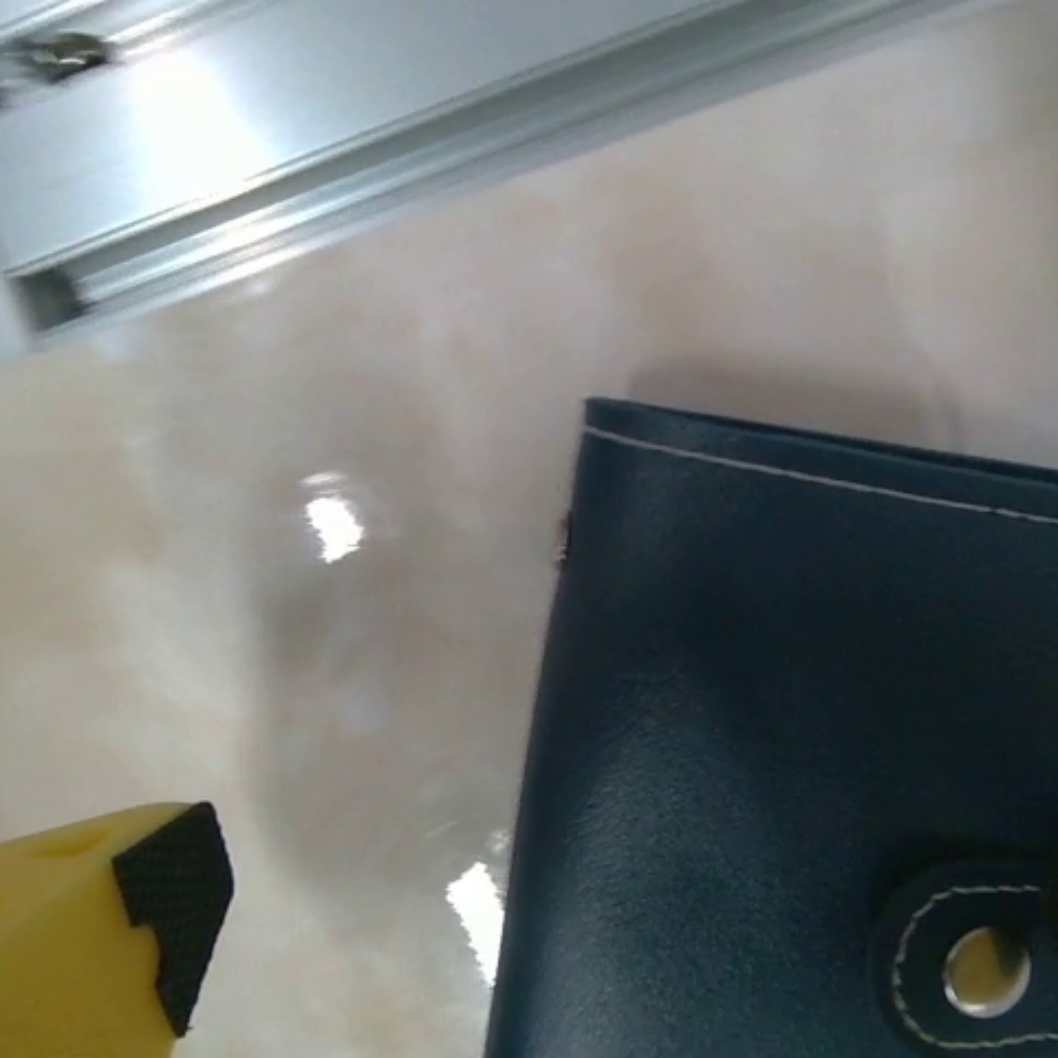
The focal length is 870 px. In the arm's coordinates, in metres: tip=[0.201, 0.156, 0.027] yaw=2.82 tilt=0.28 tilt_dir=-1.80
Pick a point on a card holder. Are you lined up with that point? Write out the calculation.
Card holder: pixel (869, 706)
Where the gripper would land: (641, 851)
Offset right in the picture ≈ 0.024 m
Offset up in the picture ≈ 0.017 m
Picture right, in the arm's axes = (cos(yaw), sin(yaw)) = (cos(2.82), sin(2.82)) = (-0.949, 0.316)
Picture up, in the arm's axes = (-sin(yaw), cos(yaw)) = (-0.316, -0.949)
Move = offset right * picture right + offset up * picture up = 0.024 * (-0.949, 0.316) + 0.017 * (-0.316, -0.949) = (-0.028, -0.009) m
Goal = tip + move = (0.201, 0.156) + (-0.028, -0.009) = (0.173, 0.147) m
Distance to move = sqrt((-0.028)^2 + (-0.009)^2) = 0.029 m
Lined up (within 0.02 m)? 0.029 >= 0.02, so no
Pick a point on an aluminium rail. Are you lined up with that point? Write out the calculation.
Aluminium rail: pixel (384, 133)
Where the gripper would land: (641, 851)
Offset right in the picture ≈ -0.035 m
Offset up in the picture ≈ 0.083 m
Picture right, in the arm's axes = (cos(yaw), sin(yaw)) = (cos(2.82), sin(2.82)) = (-0.949, 0.316)
Picture up, in the arm's axes = (-sin(yaw), cos(yaw)) = (-0.316, -0.949)
Move = offset right * picture right + offset up * picture up = -0.035 * (-0.949, 0.316) + 0.083 * (-0.316, -0.949) = (0.007, -0.090) m
Goal = tip + move = (0.201, 0.156) + (0.007, -0.090) = (0.208, 0.066) m
Distance to move = sqrt(0.007^2 + (-0.090)^2) = 0.090 m
Lined up (within 0.02 m)? 0.090 >= 0.02, so no
